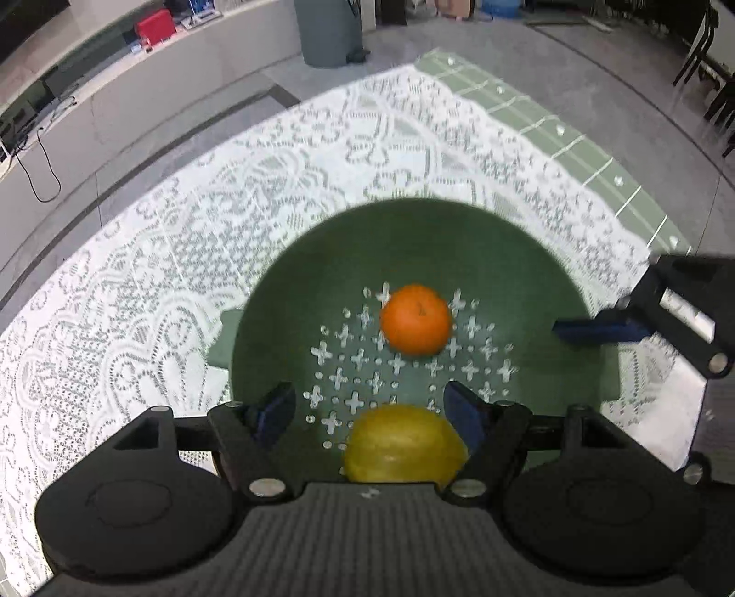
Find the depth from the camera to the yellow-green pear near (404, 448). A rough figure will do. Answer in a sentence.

Seen from the camera, the yellow-green pear near (404, 448) lies at a depth of 16 cm.

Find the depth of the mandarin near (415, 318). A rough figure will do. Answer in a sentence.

Seen from the camera, the mandarin near (415, 318) lies at a depth of 21 cm.

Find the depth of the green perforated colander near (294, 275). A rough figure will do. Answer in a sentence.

Seen from the camera, the green perforated colander near (294, 275) lies at a depth of 20 cm.

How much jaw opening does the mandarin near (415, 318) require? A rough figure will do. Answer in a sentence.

Edge to edge, the mandarin near (415, 318) spans 5 cm.

